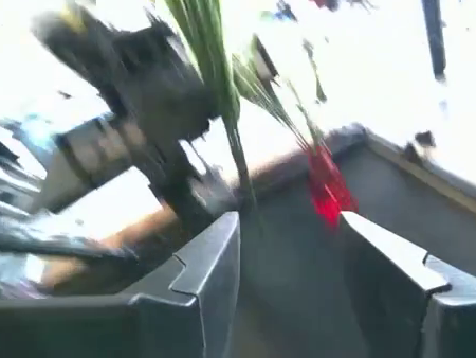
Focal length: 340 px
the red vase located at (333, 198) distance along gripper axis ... 38.3 centimeters
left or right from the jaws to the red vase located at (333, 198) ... right
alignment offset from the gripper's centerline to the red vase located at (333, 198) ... 9.7 centimeters to the right; 17.4 centimeters down
